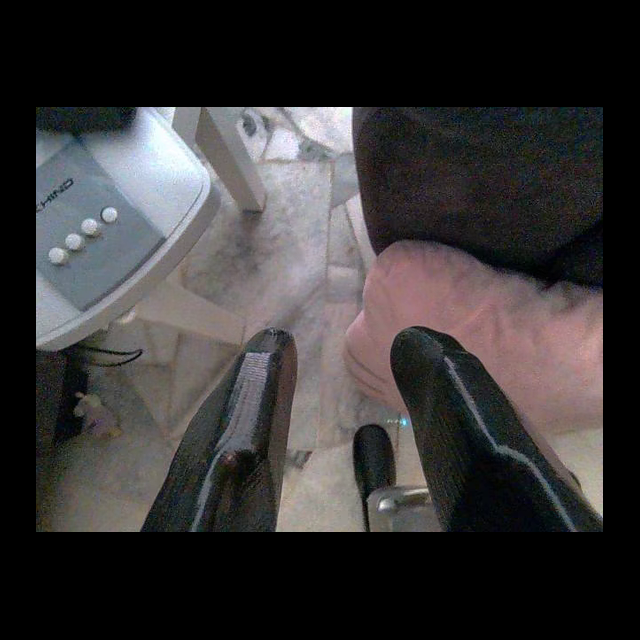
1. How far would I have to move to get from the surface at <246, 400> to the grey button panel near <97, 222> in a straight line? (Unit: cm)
32.1 centimetres
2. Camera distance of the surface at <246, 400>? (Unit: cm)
6.4 centimetres
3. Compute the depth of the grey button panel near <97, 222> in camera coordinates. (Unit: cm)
31.0 centimetres
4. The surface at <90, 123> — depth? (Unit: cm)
30.4 centimetres
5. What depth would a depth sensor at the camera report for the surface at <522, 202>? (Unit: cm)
26.2 centimetres
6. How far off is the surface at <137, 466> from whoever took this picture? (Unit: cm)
68.6 centimetres
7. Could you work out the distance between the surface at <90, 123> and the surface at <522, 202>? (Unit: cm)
35.7 centimetres
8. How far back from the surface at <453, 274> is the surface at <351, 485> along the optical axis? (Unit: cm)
25.5 centimetres
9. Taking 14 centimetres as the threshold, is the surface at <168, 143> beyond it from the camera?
yep
